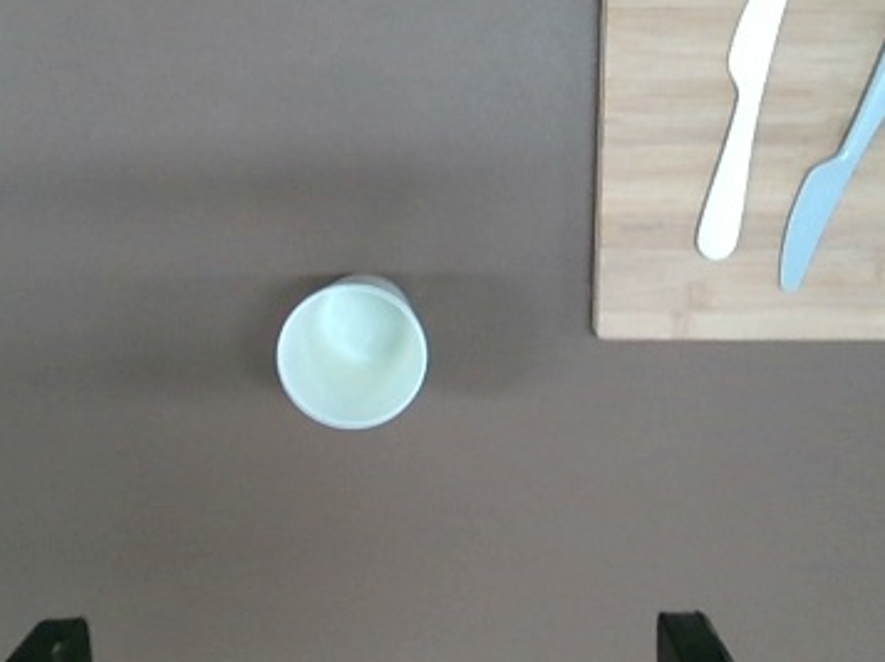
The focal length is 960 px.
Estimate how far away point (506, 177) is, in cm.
55.6
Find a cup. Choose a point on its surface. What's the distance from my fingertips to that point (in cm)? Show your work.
Where the fingertips would meet: pixel (373, 628), depth ≈ 16.4 cm
Cup: pixel (350, 348), depth ≈ 56.2 cm
Forward = object depth − fingertip depth = 56.2 − 16.4 = 39.8 cm
Right of the fingertips ≈ -4.0 cm
Down from the fingertips ≈ -1.9 cm
Straight-line distance = √(forward² + right² + down²) = √(39.8² + (-4.0)² + (-1.9)²) = 40.0 cm
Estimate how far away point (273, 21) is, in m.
0.54
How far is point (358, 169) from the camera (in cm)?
55.6
